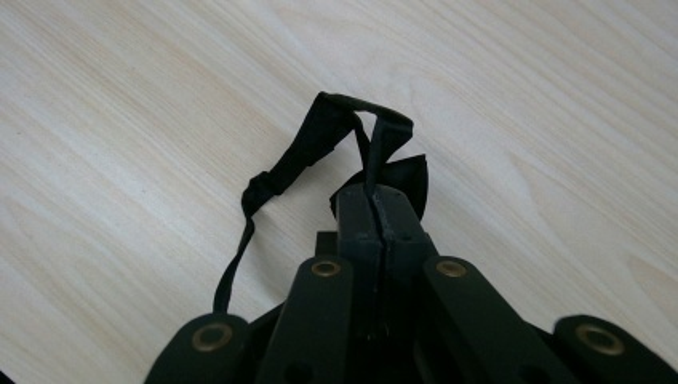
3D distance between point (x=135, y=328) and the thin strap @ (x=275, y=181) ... 10.7cm
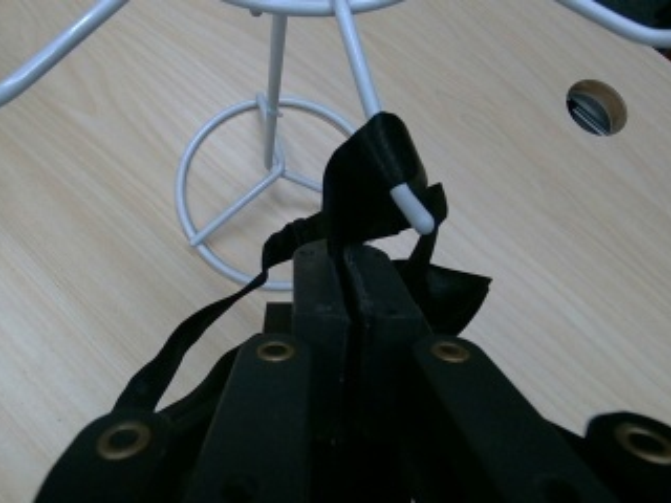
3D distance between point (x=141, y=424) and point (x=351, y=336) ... 4.0cm
